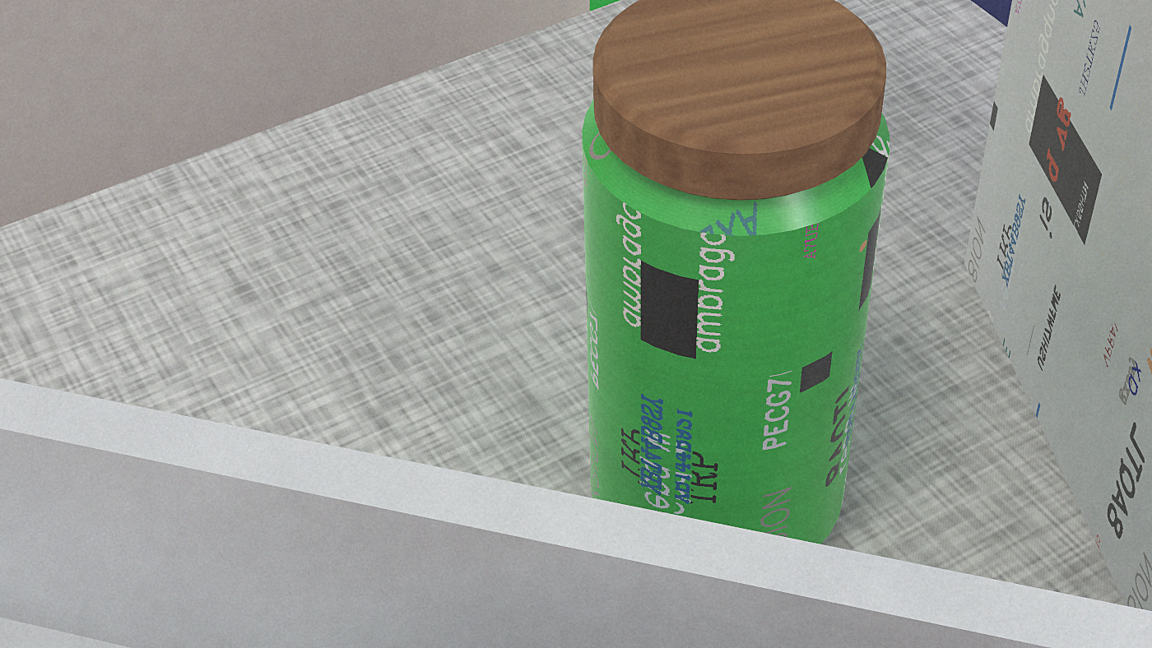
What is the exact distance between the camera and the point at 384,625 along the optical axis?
1.214 feet

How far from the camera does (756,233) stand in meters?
0.335

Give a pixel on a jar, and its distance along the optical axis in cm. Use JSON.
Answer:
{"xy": [731, 256], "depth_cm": 33.9}

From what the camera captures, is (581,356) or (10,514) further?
(581,356)

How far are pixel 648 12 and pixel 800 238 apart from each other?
5.6cm

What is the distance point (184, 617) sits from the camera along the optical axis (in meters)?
0.390

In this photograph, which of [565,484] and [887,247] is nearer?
[565,484]

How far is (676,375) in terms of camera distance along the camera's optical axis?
366 millimetres

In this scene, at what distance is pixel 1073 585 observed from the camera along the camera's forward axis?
0.417 metres

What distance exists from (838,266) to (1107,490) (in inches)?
4.26

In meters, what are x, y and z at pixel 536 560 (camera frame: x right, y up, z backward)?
(-0.008, -0.046, -0.339)

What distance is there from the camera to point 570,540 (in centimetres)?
33.5

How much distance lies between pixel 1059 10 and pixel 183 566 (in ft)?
0.763

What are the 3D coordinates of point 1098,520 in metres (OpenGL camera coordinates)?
(0.125, -0.047, -0.421)

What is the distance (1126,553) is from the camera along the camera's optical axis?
1.336ft

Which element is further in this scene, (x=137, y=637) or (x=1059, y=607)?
(x=137, y=637)

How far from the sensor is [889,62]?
56.4cm

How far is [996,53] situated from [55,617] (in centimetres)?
33.8
